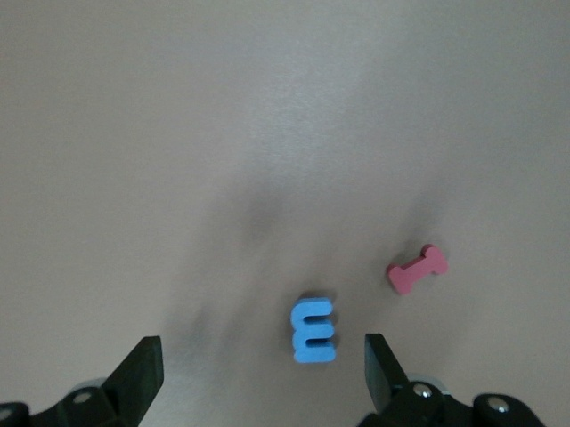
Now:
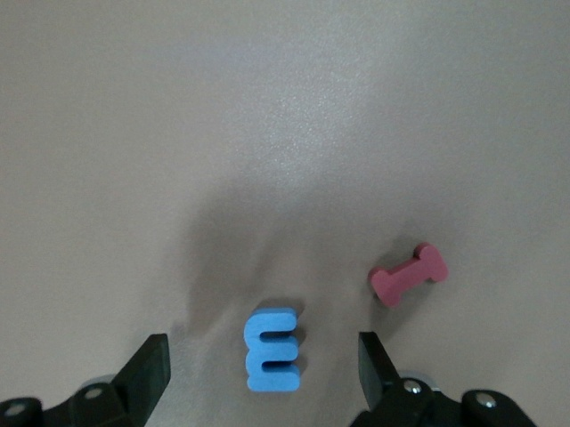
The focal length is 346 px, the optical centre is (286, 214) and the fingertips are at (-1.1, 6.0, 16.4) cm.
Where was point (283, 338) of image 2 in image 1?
[321, 321]
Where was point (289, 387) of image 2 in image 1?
[327, 358]
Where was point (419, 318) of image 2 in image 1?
[426, 302]
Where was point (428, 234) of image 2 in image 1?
[432, 237]
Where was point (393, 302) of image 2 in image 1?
[406, 290]
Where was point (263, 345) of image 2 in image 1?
[306, 327]
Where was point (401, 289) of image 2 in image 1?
[412, 280]
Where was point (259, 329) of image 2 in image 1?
[303, 314]
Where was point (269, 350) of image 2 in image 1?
[311, 331]
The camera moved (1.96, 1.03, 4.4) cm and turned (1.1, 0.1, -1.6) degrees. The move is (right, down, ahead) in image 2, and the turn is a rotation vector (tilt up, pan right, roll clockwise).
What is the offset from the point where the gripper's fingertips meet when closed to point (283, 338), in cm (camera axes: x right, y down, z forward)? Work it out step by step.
Same point in image 1: (321, 321)
Lens distortion: small
Without the rotation = (321, 321) rotated by (-1.1, -0.1, 1.6) degrees = (317, 329)
Shift in x = 317 - 283 = 34 px
Pixels from centre = 317 - 286 = 31 px
Depth = (focal length * move right - pixels from centre * move ahead) / shift = (346 * 1.96 - 31 * 4.4) / 34 = (678.16 - 136.4) / 34 = 541.76 / 34 = 15.9 cm
Right of the camera = (x - centre x) * depth / focal length = (283 - 286) * 15.9 / 346 = -0.1 cm
Down from the camera = (y - centre y) * depth / focal length = (338 - 214) * 15.9 / 346 = 5.7 cm
Offset = (right, down, depth) - fingertips = (-0.1, 5.7, 15.9) - (-1.1, 6.0, 16.4) = (1.0, -0.3, -0.5) cm
Between the fingers? yes
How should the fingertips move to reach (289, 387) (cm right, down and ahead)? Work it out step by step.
Same point in image 1: (327, 358)
Lens distortion: small
Without the rotation = (327, 358) rotated by (-1.1, -0.1, 1.6) degrees = (323, 367)
Shift in x = 323 - 289 = 34 px
Pixels from centre = 323 - 286 = 37 px
Depth = (focal length * move right - pixels from centre * move ahead) / shift = (346 * 1.96 - 37 * 4.4) / 34 = (678.16 - 162.8) / 34 = 515.36 / 34 = 15.2 cm
Right of the camera = (x - centre x) * depth / focal length = (289 - 286) * 15.2 / 346 = 0.1 cm
Down from the camera = (y - centre y) * depth / focal length = (387 - 214) * 15.2 / 346 = 7.6 cm
Offset = (right, down, depth) - fingertips = (0.1, 7.6, 15.2) - (-1.1, 6.0, 16.4) = (1.2, 1.6, -1.2) cm
Between the fingers? maybe
